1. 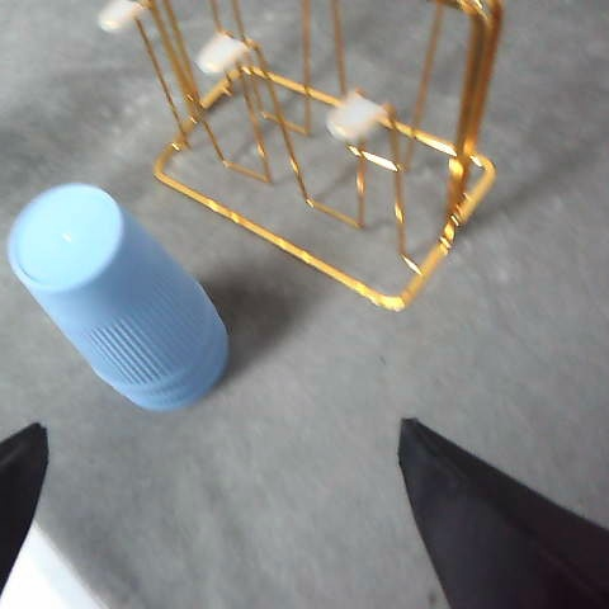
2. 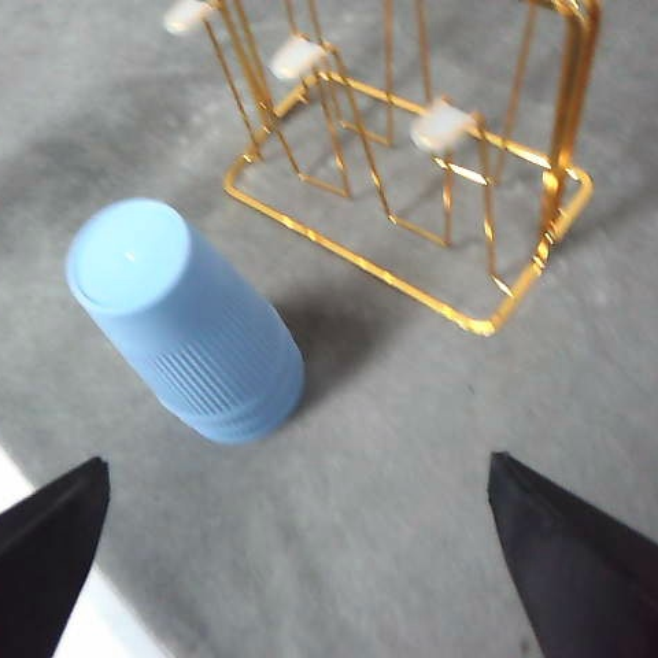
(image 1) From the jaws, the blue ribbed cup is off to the left as seen in the photo.
